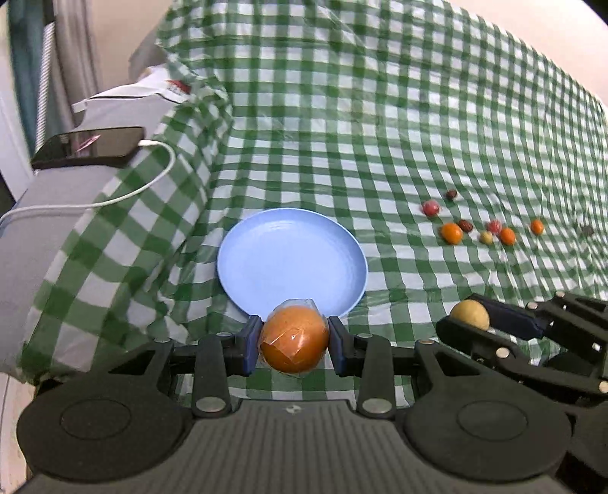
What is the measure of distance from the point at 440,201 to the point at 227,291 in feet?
1.512

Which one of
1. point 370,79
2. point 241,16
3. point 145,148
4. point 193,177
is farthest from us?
point 370,79

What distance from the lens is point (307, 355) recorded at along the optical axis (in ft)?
0.384

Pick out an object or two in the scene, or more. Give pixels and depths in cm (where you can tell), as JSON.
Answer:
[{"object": "dark date", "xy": [465, 226], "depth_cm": 47.6}, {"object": "black phone", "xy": [87, 148], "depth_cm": 26.2}, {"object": "empty blue plate", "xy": [266, 262], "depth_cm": 38.7}, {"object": "white cable", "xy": [125, 194]}, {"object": "green checked tablecloth", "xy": [379, 113], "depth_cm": 60.6}]

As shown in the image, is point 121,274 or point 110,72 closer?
point 121,274

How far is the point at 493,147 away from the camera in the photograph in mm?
608

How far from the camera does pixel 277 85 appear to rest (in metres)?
0.562

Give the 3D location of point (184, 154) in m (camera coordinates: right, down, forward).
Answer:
(-0.161, -0.143, 0.373)

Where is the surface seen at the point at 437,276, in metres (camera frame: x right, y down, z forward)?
(0.223, 0.038, 0.403)

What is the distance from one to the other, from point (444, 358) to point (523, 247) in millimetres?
580

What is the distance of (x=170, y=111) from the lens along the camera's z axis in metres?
0.387

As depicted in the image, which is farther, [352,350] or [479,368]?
[352,350]

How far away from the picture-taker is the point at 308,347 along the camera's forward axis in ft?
0.387

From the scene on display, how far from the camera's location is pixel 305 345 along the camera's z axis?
11.8cm

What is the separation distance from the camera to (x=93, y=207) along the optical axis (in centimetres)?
21.8

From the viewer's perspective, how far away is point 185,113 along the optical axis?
1.325 feet

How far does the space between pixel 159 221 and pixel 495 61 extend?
2.977 ft

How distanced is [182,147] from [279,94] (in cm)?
31.1
